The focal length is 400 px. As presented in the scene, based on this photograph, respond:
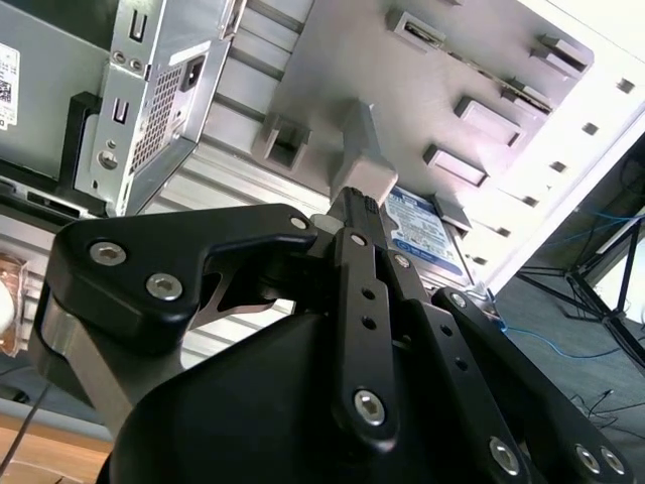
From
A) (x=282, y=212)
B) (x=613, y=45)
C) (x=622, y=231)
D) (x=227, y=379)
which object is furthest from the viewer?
(x=622, y=231)

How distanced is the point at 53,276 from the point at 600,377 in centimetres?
215.4

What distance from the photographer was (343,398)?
64mm

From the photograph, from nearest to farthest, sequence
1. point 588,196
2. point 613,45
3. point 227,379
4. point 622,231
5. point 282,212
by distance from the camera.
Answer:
1. point 227,379
2. point 282,212
3. point 613,45
4. point 622,231
5. point 588,196

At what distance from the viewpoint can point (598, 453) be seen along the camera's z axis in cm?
8.2

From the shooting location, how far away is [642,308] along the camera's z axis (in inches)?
51.82

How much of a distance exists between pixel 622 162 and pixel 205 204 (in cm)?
132.7

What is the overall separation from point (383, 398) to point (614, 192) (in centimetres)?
151.3

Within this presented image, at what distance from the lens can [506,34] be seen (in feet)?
0.995

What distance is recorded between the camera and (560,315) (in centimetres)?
153.4

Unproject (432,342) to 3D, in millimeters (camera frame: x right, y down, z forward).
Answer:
(25, 23, 89)

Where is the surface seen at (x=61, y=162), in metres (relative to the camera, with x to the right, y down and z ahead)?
(-0.128, -0.038, 0.194)

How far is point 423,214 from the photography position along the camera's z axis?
340 millimetres

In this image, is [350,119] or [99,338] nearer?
[99,338]

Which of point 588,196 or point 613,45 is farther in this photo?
point 588,196

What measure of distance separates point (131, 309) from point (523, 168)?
38.1 cm

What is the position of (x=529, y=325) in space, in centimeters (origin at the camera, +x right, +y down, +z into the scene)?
(82.2, 33.8, 156.5)

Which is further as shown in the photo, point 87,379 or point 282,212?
point 282,212

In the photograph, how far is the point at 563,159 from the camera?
0.364 metres

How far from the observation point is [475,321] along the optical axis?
113 millimetres

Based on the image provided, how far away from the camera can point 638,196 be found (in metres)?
1.254

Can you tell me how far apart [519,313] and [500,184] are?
1.347 m

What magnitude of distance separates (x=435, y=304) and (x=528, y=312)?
1626 millimetres
